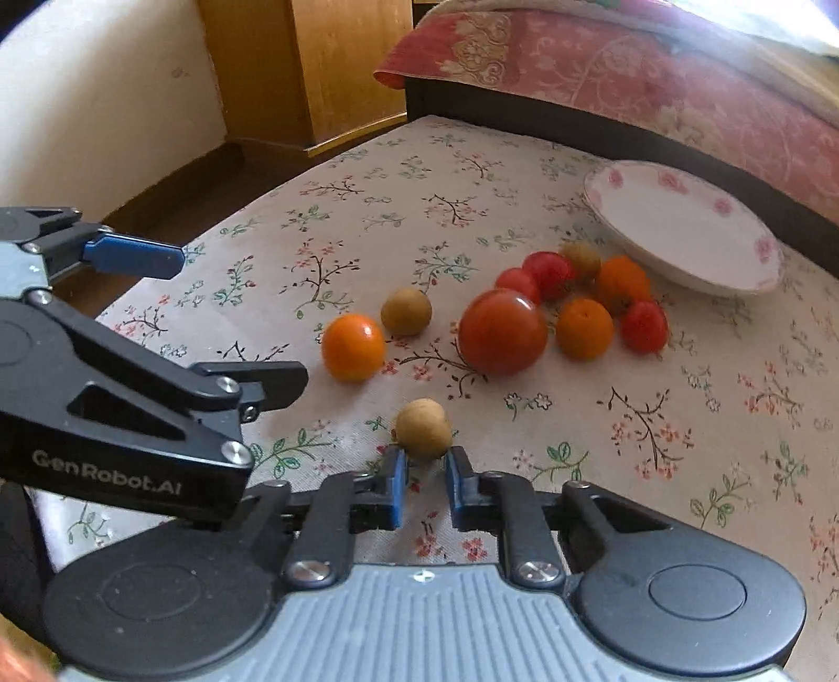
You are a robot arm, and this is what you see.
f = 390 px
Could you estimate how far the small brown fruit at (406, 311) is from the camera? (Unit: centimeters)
20.5
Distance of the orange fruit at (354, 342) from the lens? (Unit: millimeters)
183
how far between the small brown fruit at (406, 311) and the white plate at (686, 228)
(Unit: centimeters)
25.5
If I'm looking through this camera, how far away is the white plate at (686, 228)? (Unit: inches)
10.3
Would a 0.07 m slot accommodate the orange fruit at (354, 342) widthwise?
yes
